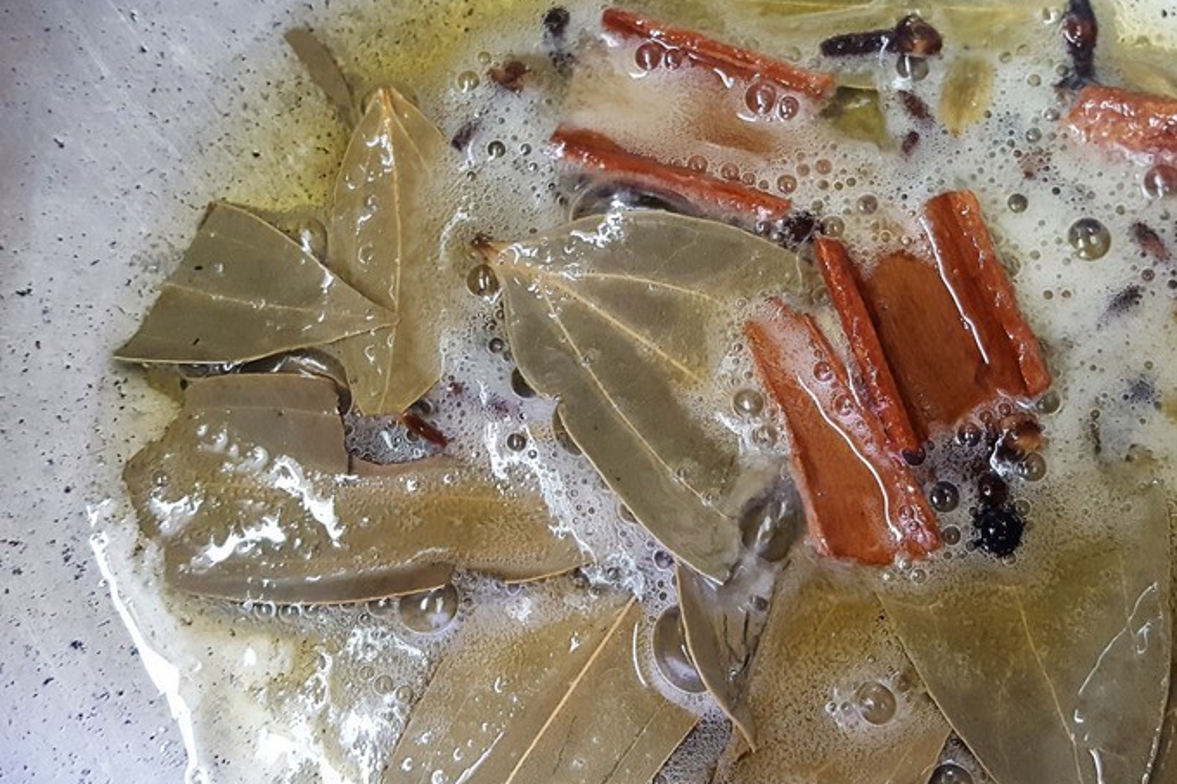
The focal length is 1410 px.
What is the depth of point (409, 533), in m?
0.20
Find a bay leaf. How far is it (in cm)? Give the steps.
Location: (319, 506)
Endpoints: (128, 464), (578, 554)
Span in the image = √((578 - 128)² + (554 - 464)²) = 459 px
Physical span ≈ 6.5 cm
Depth = focal length · physical span / span in the image = 1410 · 6.5 / 459 = 20.0 cm
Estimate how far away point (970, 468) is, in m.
0.20
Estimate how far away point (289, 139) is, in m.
0.22
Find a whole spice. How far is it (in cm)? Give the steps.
Location: (840, 449)
Endpoints: (767, 307), (895, 556)
Span in the image = √((895 - 767)² + (556 - 307)²) = 280 px
Physical span ≈ 3.9 cm
Depth = focal length · physical span / span in the image = 1410 · 3.9 / 280 = 19.6 cm
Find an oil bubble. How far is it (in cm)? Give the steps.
Location: (674, 653)
Endpoints: (662, 615), (688, 693)
Span in the image = √((688 - 662)² + (693 - 615)²) = 82 px
Physical span ≈ 1.1 cm
Depth = focal length · physical span / span in the image = 1410 · 1.1 / 82 = 18.9 cm
